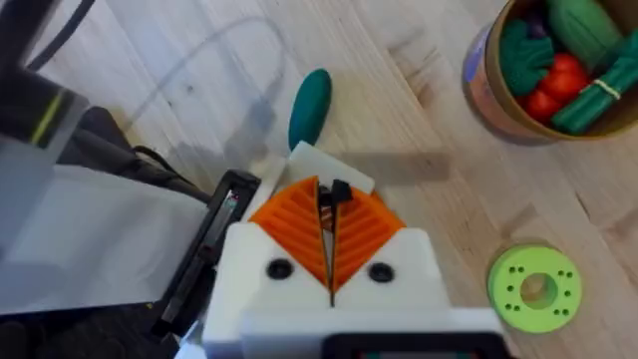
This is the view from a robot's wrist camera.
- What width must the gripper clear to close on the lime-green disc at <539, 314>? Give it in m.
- ~0.091 meters.
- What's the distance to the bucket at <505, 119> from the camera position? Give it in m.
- ~0.320 meters.
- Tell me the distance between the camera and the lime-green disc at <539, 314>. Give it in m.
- ~0.368 meters.
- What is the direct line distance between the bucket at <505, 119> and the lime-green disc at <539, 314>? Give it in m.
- ~0.205 meters.
